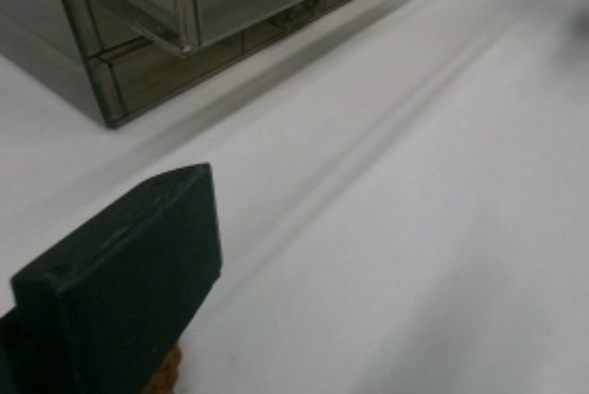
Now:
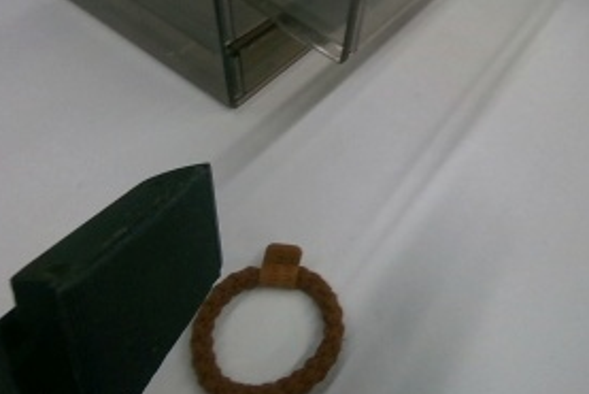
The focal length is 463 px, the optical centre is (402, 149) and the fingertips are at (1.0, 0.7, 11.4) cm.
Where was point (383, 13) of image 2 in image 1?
[253, 10]
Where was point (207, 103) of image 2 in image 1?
[84, 124]
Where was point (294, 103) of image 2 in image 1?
[185, 125]
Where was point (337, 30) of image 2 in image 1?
[172, 14]
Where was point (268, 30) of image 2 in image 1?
[150, 44]
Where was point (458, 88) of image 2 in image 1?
[375, 114]
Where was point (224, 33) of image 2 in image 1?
[81, 37]
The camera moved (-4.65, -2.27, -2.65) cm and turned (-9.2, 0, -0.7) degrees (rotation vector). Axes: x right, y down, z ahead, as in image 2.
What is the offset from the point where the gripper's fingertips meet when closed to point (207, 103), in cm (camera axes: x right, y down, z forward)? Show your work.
Match in image 1: (84, 124)
Lens distortion: small
Corrected for the turn = (84, 124) rotated by (9.2, 0, 0.7) degrees = (78, 44)
Shift in x = 78 - 207 = -129 px
Pixels from centre = 78 - 402 = -324 px
Depth = (focal length · move right - pixels from centre · move ahead) / shift = (463 · (-4.65) - (-324) · (-2.65)) / (-129) = (-2152.95 - 858.6) / (-129) = -3011.55 / (-129) = 23.3 cm
Right of the camera = (x - centre x) · depth / focal length = (207 - 402) · 23.3 / 463 = -9.8 cm
Down from the camera = (y - centre y) · depth / focal length = (103 - 149) · 23.3 / 463 = -2.3 cm
From the fingertips = (right, down, depth) - fingertips = (-9.8, -2.3, 23.3) - (1.0, 0.7, 11.4) = (-10.8, -3.0, 11.9) cm
Between the fingers? no
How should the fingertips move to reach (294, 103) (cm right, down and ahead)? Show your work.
Match in image 1: (185, 125)
Lens distortion: small
Corrected for the turn = (185, 125) rotated by (9.2, 0, 0.7) degrees = (181, 46)
Shift in x = 181 - 294 = -113 px
Pixels from centre = 181 - 402 = -221 px
Depth = (focal length · move right - pixels from centre · move ahead) / shift = (463 · (-4.65) - (-221) · (-2.65)) / (-113) = (-2152.95 - 585.65) / (-113) = -2738.6 / (-113) = 24.2 cm
Right of the camera = (x - centre x) · depth / focal length = (294 - 402) · 24.2 / 463 = -5.6 cm
Down from the camera = (y - centre y) · depth / focal length = (103 - 149) · 24.2 / 463 = -2.4 cm
From the fingertips = (right, down, depth) - fingertips = (-5.6, -2.4, 24.2) - (1.0, 0.7, 11.4) = (-6.6, -3.1, 12.8) cm
Between the fingers? no
